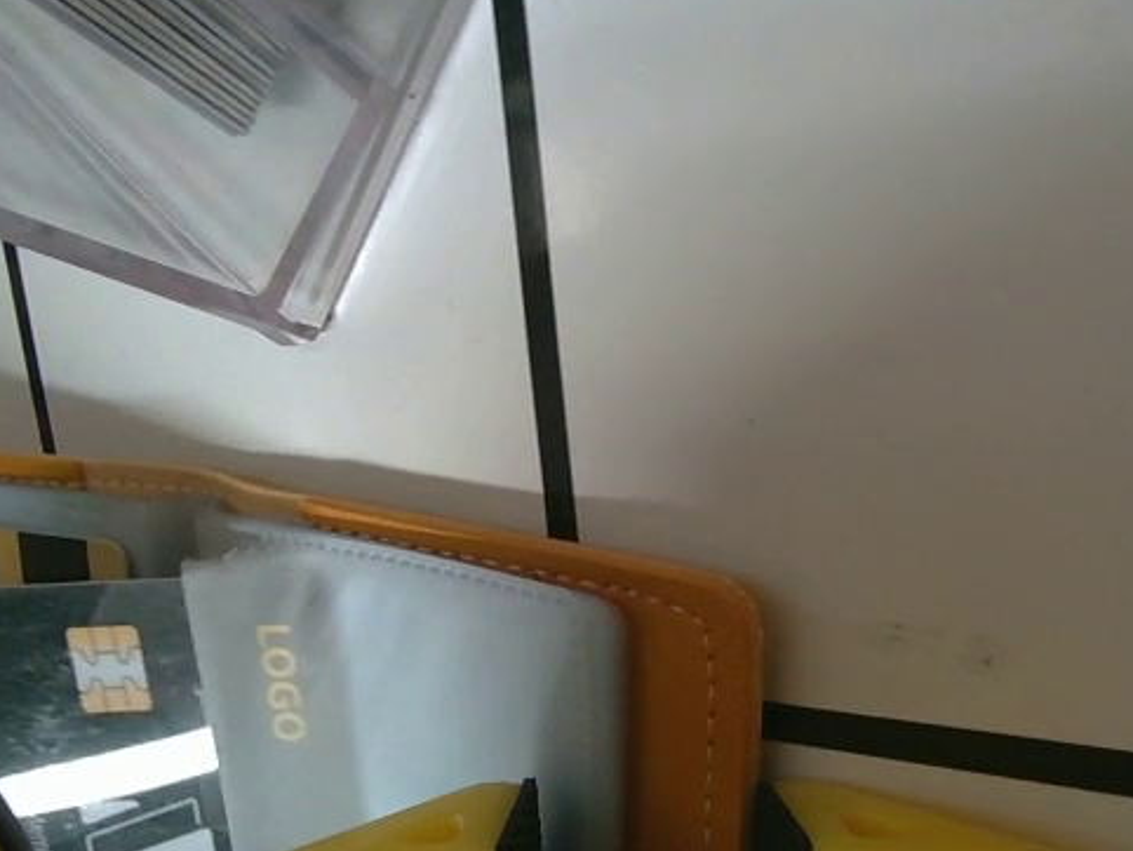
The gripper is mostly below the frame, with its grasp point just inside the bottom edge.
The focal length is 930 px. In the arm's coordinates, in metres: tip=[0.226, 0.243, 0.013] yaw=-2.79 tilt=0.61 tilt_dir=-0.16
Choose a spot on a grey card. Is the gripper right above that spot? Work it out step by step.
Grey card: pixel (421, 687)
Where the gripper would land: (652, 827)
Gap right in the image ≈ -0.024 m
Gap up in the image ≈ 0.012 m
Image right, in the arm's axes = (cos(yaw), sin(yaw)) = (cos(-2.79), sin(-2.79)) = (-0.939, -0.344)
Image up, in the arm's axes = (-sin(yaw), cos(yaw)) = (0.344, -0.939)
Move = gap right × image right + gap up × image up = -0.024 × (-0.939, -0.344) + 0.012 × (0.344, -0.939) = (0.027, -0.003) m
New position = tip + move = (0.226, 0.243) + (0.027, -0.003) = (0.253, 0.240) m
Length of the move = √(0.027² + (-0.003)²) = 0.027 m
Lined up (within 0.02 m)? 0.027 ≥ 0.02, so no
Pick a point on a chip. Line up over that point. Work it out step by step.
Chip: pixel (111, 671)
Where the gripper would land: (652, 827)
Gap right in the image ≈ -0.064 m
Gap up in the image ≈ 0.011 m
Image right, in the arm's axes = (cos(yaw), sin(yaw)) = (cos(-2.79), sin(-2.79)) = (-0.939, -0.344)
Image up, in the arm's axes = (-sin(yaw), cos(yaw)) = (0.344, -0.939)
Move = gap right × image right + gap up × image up = -0.064 × (-0.939, -0.344) + 0.011 × (0.344, -0.939) = (0.064, 0.012) m
New position = tip + move = (0.226, 0.243) + (0.064, 0.012) = (0.290, 0.255) m
Length of the move = √(0.064² + 0.012²) = 0.065 m
Lined up before the move (within 0.02 m)? 0.065 ≥ 0.02, so no
